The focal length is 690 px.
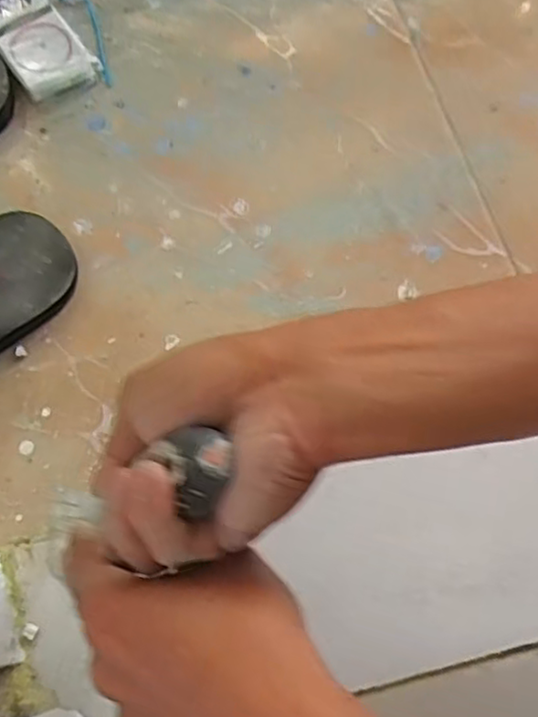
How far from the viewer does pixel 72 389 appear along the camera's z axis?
1.465ft

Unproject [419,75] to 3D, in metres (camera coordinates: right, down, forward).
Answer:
(0.114, -0.215, 0.527)

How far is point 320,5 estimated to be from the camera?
54.8cm

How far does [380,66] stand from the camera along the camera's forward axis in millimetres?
529

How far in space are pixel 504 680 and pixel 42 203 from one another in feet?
1.394

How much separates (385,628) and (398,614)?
1.1 cm

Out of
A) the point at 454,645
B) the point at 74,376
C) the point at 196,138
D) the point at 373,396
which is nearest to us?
the point at 373,396

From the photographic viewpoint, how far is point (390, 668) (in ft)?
1.190

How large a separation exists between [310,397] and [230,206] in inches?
10.84

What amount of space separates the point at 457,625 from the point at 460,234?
0.254 meters

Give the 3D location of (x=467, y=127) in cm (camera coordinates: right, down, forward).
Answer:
(14.5, -16.9, 51.0)

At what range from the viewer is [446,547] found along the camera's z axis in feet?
1.263

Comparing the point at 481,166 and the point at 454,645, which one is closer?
the point at 454,645

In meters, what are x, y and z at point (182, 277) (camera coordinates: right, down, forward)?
(-0.060, -0.056, 0.474)

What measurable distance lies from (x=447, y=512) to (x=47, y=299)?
11.11 inches

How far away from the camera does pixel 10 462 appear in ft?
1.415

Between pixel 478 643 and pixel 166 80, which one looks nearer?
pixel 478 643

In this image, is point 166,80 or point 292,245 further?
point 166,80

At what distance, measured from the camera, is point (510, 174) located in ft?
1.610

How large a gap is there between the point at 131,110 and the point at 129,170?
0.177 ft

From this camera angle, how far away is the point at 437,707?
356mm

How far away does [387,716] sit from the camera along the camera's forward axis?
0.352 metres

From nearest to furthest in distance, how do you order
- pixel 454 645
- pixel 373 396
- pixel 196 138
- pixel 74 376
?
pixel 373 396 < pixel 454 645 < pixel 74 376 < pixel 196 138
